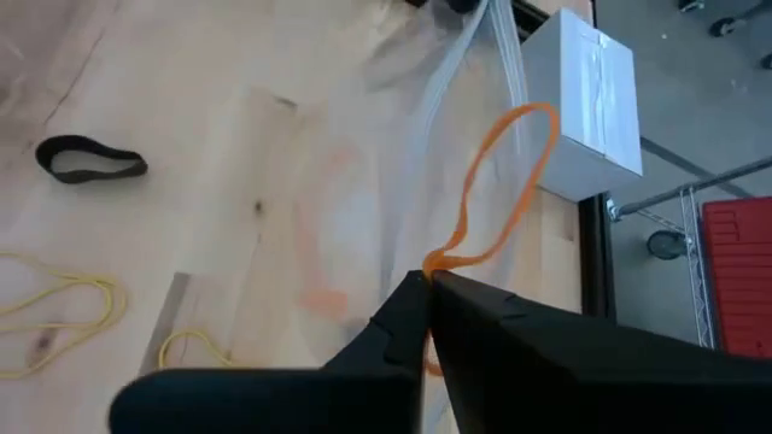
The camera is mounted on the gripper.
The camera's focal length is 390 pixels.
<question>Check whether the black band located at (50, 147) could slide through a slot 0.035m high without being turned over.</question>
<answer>Yep.</answer>
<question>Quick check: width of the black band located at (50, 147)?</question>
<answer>Roughly 0.025m.</answer>
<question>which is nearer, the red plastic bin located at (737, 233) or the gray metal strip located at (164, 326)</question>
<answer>The gray metal strip.</answer>
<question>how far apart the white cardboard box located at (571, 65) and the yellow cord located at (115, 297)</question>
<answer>Roughly 0.414m.</answer>
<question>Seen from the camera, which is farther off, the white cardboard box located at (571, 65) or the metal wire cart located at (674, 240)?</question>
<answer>The metal wire cart.</answer>
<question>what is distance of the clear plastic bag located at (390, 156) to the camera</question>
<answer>Roughly 0.350m.</answer>
